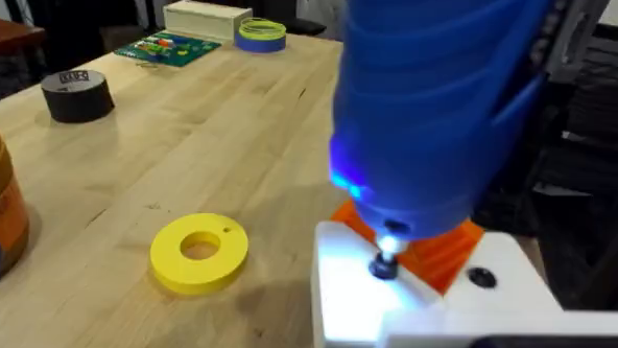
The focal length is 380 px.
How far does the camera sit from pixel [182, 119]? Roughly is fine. 58 centimeters.
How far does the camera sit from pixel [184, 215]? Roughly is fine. 41 centimeters.
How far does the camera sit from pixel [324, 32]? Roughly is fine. 157 centimeters.
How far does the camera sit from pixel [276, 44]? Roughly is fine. 85 centimeters.
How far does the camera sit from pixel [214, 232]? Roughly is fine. 37 centimeters.
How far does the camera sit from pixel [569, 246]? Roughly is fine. 145 centimeters.
